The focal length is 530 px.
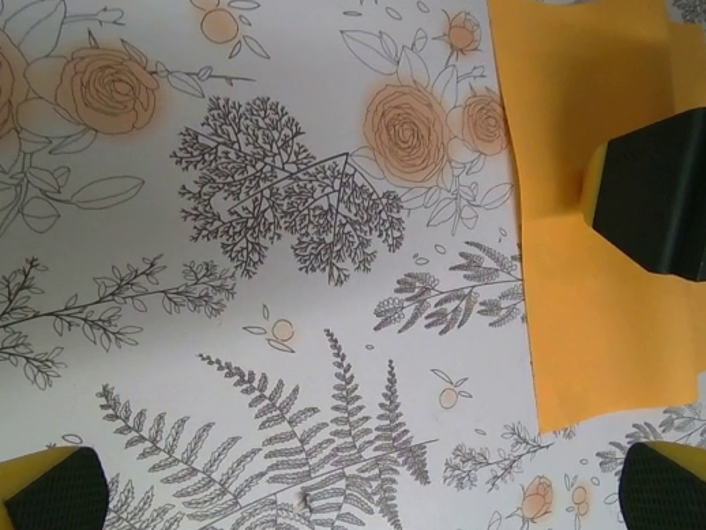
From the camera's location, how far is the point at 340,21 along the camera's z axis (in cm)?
19.7

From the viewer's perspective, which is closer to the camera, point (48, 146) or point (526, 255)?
point (48, 146)

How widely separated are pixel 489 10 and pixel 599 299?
0.142 m

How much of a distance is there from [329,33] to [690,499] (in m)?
0.178

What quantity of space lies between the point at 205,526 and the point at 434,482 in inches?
3.38

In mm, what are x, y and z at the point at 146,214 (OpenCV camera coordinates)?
(-62, -15, 159)

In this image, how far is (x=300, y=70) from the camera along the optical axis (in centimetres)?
18.8

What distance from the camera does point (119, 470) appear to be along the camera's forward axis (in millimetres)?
149

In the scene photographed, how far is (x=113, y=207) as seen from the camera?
0.509 ft

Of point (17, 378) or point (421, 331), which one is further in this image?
point (421, 331)

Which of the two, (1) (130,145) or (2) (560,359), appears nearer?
(1) (130,145)

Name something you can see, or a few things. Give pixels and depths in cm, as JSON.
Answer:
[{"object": "sheet", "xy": [592, 260], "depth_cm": 25.2}]

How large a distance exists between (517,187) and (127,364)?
6.73 inches

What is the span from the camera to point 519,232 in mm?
231

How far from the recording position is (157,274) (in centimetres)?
15.9

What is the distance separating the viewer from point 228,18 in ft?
0.580

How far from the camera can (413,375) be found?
199mm

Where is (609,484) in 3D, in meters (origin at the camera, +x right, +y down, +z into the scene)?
(0.120, 0.103, 0.245)
